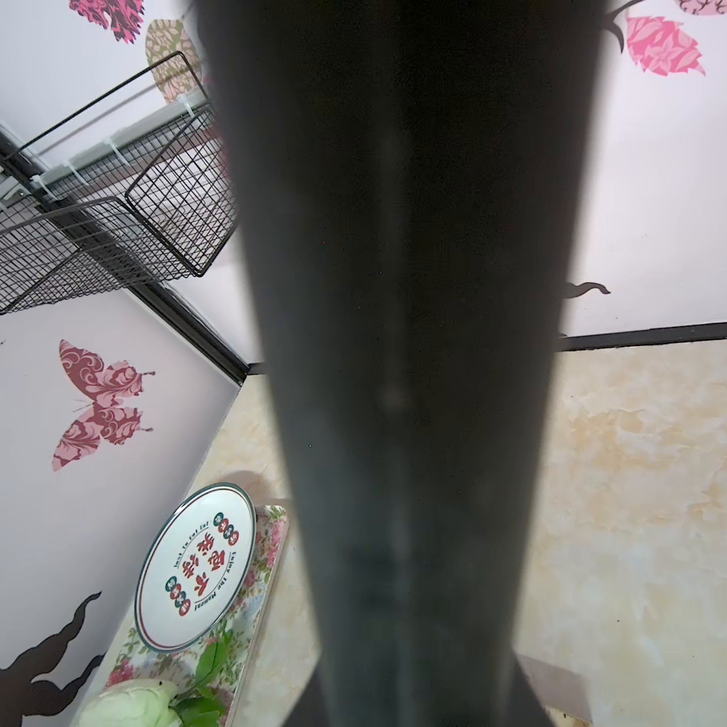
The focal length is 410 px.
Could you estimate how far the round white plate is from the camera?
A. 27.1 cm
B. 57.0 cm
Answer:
B. 57.0 cm
